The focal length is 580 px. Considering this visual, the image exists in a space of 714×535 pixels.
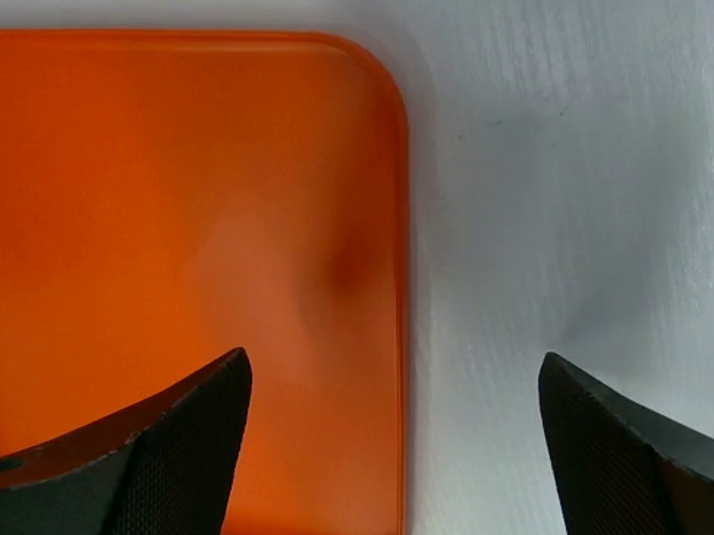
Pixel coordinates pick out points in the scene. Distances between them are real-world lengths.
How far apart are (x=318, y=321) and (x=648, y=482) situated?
0.368 ft

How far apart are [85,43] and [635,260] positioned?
0.529ft

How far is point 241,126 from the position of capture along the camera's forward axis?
0.532 ft

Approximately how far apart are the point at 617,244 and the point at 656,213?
0.011 metres

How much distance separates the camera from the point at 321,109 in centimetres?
15.0

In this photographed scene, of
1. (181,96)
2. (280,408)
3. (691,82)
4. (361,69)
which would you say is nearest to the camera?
(691,82)

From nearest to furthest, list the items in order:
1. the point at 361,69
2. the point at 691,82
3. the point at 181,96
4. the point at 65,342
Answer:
the point at 691,82 < the point at 361,69 < the point at 181,96 < the point at 65,342

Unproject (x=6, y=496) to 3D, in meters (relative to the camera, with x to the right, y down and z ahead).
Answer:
(-0.036, 0.024, 0.060)

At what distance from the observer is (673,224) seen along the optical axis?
0.413 feet

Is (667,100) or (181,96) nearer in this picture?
(667,100)

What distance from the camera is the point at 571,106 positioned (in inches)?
4.98

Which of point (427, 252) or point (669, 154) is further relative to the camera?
point (427, 252)

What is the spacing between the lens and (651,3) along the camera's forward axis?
0.372 ft

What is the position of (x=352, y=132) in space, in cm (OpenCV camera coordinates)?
(-0.1, -3.4, 14.9)

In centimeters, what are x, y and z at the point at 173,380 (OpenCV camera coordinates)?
(-6.6, 4.1, 21.1)

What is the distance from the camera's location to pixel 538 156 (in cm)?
13.3

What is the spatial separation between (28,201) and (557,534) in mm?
208

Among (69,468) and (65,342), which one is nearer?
(69,468)

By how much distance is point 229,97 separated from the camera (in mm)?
160

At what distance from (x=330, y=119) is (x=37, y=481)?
0.108m

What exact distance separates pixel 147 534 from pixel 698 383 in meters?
0.128

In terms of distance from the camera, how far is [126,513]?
8.4 centimetres

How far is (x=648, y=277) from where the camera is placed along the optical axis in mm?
132
